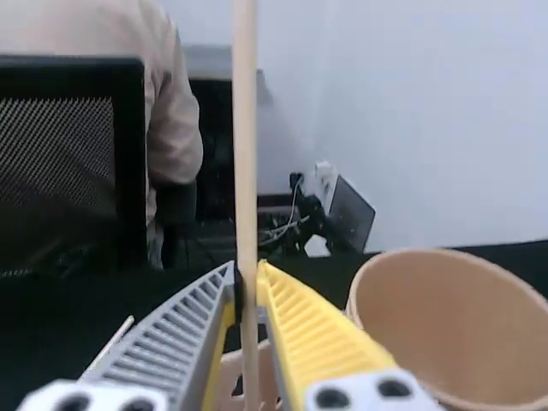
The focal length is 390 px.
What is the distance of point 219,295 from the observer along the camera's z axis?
0.347ft

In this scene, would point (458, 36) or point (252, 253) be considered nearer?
point (252, 253)

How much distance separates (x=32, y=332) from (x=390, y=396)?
0.366 meters

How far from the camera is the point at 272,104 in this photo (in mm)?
1905

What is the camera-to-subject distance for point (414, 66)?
3.844ft

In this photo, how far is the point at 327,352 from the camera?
8.7 cm

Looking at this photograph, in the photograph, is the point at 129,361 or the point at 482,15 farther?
the point at 482,15

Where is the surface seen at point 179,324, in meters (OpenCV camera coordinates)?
(-0.021, 0.030, 0.094)

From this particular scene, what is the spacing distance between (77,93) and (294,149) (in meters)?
1.658

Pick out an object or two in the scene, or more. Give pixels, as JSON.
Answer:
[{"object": "pale wooden chopstick", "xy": [246, 136]}]

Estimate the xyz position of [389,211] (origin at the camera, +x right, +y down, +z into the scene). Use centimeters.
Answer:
(43.7, 4.0, 136.6)

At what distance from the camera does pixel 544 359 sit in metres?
0.146

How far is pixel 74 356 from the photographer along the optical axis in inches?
13.01

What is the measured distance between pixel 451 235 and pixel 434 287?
1008 mm

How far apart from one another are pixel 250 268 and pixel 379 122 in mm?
1357

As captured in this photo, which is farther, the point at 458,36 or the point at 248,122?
the point at 458,36

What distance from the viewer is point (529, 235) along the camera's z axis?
2.823ft

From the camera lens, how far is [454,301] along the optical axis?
180mm
